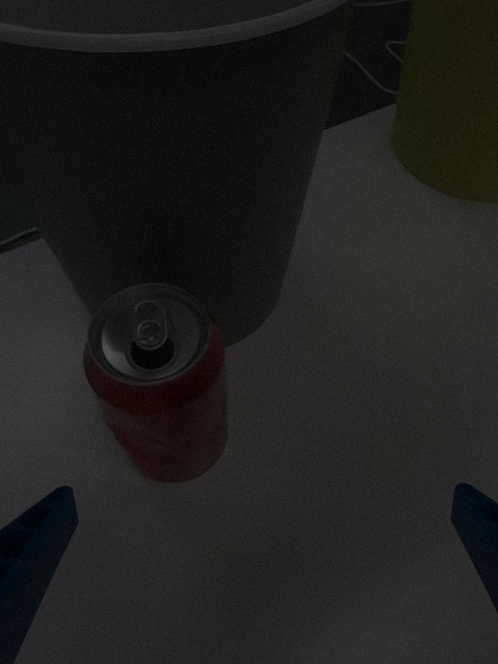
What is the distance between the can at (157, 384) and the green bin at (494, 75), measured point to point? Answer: 0.339 m
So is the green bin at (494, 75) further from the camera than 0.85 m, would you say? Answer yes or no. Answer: no
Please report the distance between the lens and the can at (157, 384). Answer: 0.217 m
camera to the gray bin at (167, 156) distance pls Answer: 0.214 m
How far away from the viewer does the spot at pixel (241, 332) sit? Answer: 0.368 m
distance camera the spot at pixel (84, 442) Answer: 0.328 m
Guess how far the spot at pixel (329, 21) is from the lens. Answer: 0.201 m
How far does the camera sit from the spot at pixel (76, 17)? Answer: 0.325 m
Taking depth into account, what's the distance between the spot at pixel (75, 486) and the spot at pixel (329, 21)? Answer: 0.277 m
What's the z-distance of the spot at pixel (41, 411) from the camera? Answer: 0.338 m
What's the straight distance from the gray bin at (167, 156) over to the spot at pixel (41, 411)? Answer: 0.203 m
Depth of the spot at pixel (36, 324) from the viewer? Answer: 0.374 m
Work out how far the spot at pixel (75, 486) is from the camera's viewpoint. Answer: 0.313 m
